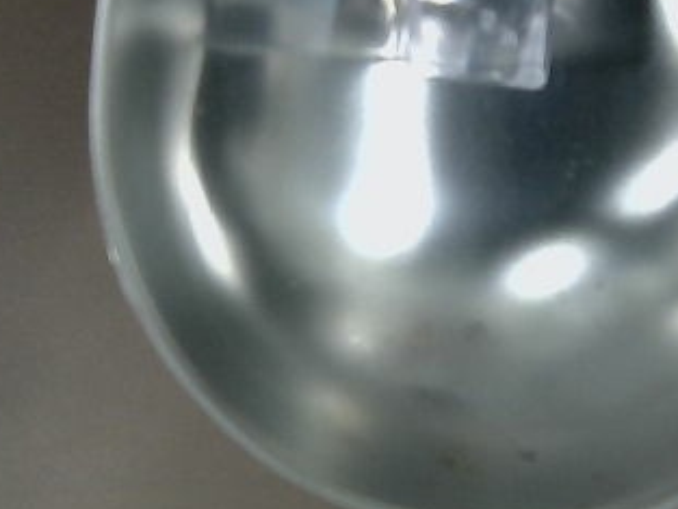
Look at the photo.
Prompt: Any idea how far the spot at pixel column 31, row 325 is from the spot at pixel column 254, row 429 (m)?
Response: Around 0.218 m, point to point.

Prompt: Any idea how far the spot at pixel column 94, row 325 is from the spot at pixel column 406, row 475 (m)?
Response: Around 0.224 m, point to point.

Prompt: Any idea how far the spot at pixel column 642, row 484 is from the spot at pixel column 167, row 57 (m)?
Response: Around 0.082 m, point to point.

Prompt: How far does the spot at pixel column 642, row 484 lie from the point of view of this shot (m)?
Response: Roughly 0.117 m from the viewpoint.

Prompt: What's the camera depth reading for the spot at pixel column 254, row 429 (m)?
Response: 0.124 m.

